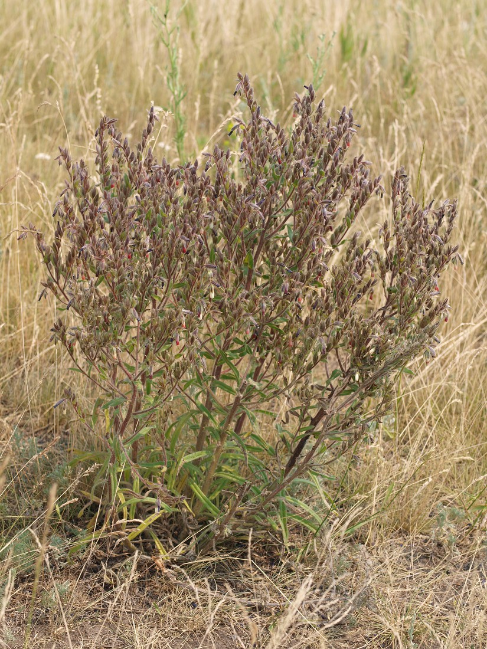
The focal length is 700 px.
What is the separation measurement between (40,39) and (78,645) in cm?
565

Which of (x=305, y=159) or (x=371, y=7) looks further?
(x=371, y=7)

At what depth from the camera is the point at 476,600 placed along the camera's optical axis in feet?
9.21

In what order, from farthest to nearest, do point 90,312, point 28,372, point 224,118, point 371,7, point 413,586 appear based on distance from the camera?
point 371,7 → point 224,118 → point 28,372 → point 413,586 → point 90,312

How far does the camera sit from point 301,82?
5.87 metres

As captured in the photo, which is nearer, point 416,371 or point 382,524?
point 382,524

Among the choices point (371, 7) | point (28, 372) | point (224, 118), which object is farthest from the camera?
point (371, 7)

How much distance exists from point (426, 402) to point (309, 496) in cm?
94

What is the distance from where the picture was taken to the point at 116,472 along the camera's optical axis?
2.58 meters

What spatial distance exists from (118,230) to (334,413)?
3.35 feet

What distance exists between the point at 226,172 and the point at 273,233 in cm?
27

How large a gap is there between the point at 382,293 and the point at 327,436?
1.77 meters

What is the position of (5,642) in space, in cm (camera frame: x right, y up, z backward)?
(-83, -111, -244)

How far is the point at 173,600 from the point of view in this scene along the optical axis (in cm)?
269

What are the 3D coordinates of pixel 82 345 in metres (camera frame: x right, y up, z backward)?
(-0.56, -0.07, -2.45)

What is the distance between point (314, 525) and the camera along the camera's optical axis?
286cm

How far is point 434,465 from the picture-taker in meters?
3.43

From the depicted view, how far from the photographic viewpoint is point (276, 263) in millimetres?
2605

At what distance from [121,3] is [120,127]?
2.21 meters

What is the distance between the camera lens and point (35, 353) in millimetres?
3803

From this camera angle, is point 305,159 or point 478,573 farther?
point 478,573

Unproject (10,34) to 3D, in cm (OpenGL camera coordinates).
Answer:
(-207, 257, -619)

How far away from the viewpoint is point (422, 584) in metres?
2.92
